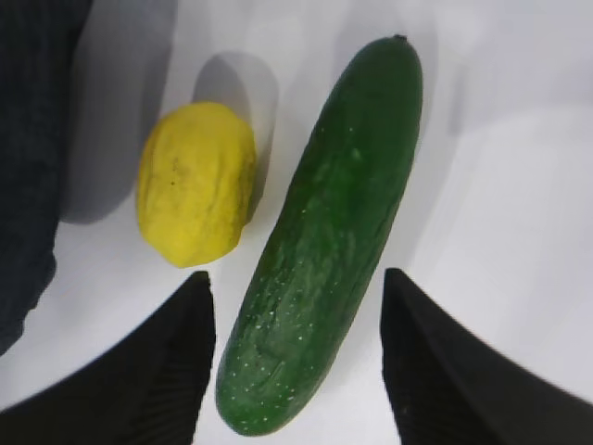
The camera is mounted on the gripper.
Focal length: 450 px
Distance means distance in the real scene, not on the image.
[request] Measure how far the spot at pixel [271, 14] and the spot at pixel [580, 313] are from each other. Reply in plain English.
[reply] It's about 19.9 cm.
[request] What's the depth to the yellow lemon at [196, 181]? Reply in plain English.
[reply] Roughly 20.0 cm.
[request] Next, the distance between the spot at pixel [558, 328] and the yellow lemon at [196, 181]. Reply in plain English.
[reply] Approximately 16.6 cm.
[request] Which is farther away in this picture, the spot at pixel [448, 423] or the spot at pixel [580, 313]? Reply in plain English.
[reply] Probably the spot at pixel [580, 313].
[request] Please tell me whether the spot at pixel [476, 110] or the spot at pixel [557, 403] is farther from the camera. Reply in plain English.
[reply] The spot at pixel [476, 110], by depth.
